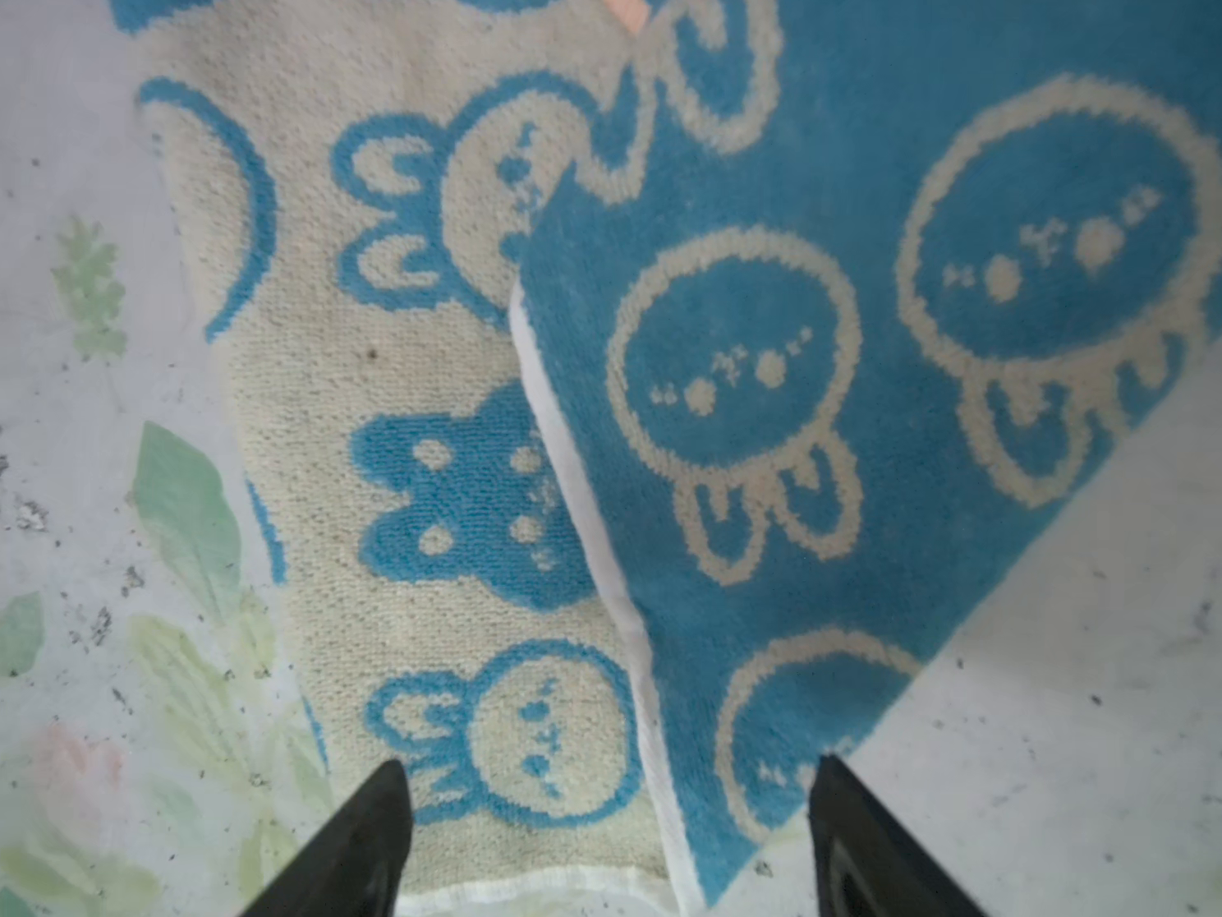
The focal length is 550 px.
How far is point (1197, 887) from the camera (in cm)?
12.3
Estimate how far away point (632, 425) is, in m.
0.117
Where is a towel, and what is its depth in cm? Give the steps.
Pixel: (989, 166)
Edge pixels: (657, 71), (1094, 471)
Apparent span = √((1094 − 657)² + (471 − 71)²) = 592 px
Physical span ≈ 11.3 cm
Depth = focal length × physical span ÷ apparent span = 550 × 11.3 ÷ 592 = 10.5 cm
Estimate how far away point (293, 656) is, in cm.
13.7
